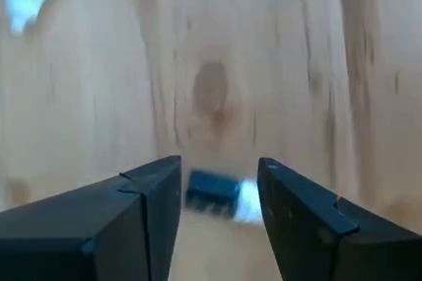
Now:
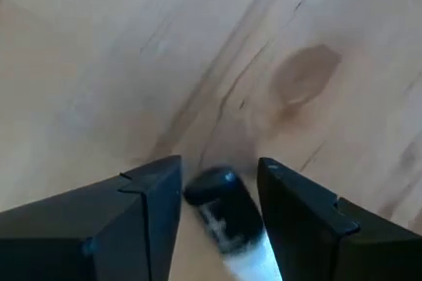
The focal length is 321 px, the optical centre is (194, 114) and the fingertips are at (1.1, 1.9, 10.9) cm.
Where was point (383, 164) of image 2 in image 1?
[302, 98]
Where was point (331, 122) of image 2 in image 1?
[250, 103]
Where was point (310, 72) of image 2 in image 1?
[212, 83]
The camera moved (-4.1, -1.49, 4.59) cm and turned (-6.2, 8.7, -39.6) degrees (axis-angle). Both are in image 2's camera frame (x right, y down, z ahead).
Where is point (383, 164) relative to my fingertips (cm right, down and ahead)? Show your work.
In image 1: (302, 98)
Lens distortion: small
With the camera's turn undone = (302, 98) rotated by (6.2, -8.7, 39.6) degrees = (251, 121)
Disparity in x = 251 - 383 = -132 px
Pixels from centre = 251 - 194 = 57 px
Depth = (focal length · move right - pixels from centre · move ahead) / disparity = (321 · (-4.1) - 57 · 4.59) / (-132) = (-1316.1 - 261.63) / (-132) = -1577.73 / (-132) = 12.0 cm
Right of the camera = (x - centre x) · depth / focal length = (383 - 194) · 12.0 / 321 = 7.1 cm
Down from the camera = (y - centre y) · depth / focal length = (164 - 114) · 12.0 / 321 = 1.9 cm
From the fingertips = (right, down, depth) - fingertips = (7.1, 1.9, 12.0) - (1.1, 1.9, 10.9) = (6.0, 0.0, 1.1) cm
Between the fingers? no
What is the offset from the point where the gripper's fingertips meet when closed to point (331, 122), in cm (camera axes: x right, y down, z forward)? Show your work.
In image 1: (250, 103)
Lens distortion: small
With the camera's turn undone = (250, 103) rotated by (6.2, -8.7, 39.6) degrees = (210, 93)
Disparity in x = 210 - 331 = -121 px
Pixels from centre = 210 - 194 = 16 px
Depth = (focal length · move right - pixels from centre · move ahead) / disparity = (321 · (-4.1) - 16 · 4.59) / (-121) = (-1316.1 - 73.44) / (-121) = -1389.54 / (-121) = 11.5 cm
Right of the camera = (x - centre x) · depth / focal length = (331 - 194) · 11.5 / 321 = 4.9 cm
Down from the camera = (y - centre y) · depth / focal length = (122 - 114) · 11.5 / 321 = 0.3 cm
From the fingertips = (right, down, depth) - fingertips = (4.9, 0.3, 11.5) - (1.1, 1.9, 10.9) = (3.8, -1.6, 0.6) cm
Between the fingers? maybe
